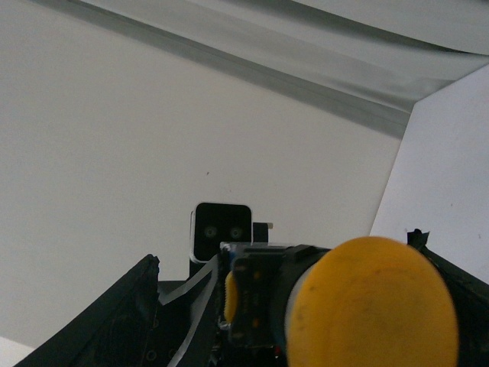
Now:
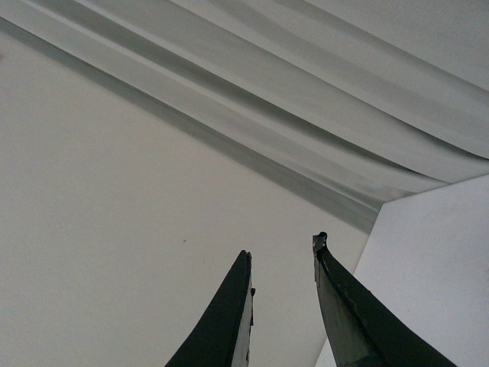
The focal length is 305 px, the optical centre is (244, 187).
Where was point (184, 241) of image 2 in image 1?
[207, 173]
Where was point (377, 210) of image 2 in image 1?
[408, 111]
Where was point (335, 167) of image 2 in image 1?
[357, 67]
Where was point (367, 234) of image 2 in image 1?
[399, 139]
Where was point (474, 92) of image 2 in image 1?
out of view
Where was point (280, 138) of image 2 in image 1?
[291, 43]
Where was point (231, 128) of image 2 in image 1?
[237, 43]
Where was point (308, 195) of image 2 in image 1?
[330, 106]
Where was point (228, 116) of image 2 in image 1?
[231, 27]
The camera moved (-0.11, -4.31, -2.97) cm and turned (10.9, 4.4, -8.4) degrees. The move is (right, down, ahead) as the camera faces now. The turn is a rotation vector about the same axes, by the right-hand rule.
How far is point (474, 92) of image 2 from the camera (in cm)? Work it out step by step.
Same point in image 1: out of view, so can't triangulate
Estimated depth ≈ 33.5 cm
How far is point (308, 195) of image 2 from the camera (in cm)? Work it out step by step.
Same point in image 1: (330, 106)
Lens distortion: small
Corrected for the turn = (330, 106) rotated by (-10.9, -4.4, 8.4) degrees = (309, 178)
Disparity in y = 178 - 195 = -17 px
Pixels from centre = 178 - 187 = -9 px
Depth = (focal length * move down - pixels from centre * move ahead) / disparity = (305 * (-4.31) - (-9) * (-2.97)) / (-17) = (-1314.55 - 26.73) / (-17) = -1341.28 / (-17) = 78.9 cm
